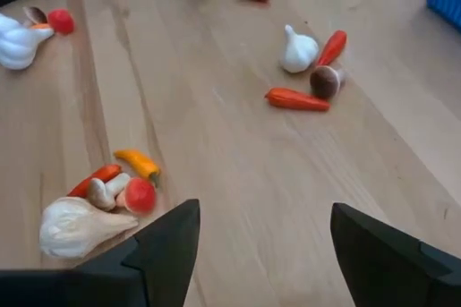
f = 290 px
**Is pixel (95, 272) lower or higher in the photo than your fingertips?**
In the photo, pixel (95, 272) appears lower than the fingertips.

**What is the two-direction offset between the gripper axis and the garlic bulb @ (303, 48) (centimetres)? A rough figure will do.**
Go 5 cm right and 6 cm up.

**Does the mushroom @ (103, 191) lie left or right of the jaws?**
The answer is left.

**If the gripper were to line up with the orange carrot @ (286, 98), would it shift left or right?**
It's right for the orange carrot @ (286, 98).

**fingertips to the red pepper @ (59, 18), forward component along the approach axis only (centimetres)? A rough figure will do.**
31 cm forward.

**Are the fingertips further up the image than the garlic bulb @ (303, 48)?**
No.

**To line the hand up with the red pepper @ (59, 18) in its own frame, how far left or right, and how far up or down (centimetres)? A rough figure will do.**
It's 24 cm left and 10 cm up.

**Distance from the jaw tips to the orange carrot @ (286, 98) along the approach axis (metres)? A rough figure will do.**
0.16 m in the pointing direction.

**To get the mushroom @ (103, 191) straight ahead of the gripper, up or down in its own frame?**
The gripper should go down.

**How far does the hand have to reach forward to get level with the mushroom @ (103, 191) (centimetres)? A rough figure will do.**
Close to 11 cm.

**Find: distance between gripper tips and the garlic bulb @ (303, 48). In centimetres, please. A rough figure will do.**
The garlic bulb @ (303, 48) is 20 cm away.

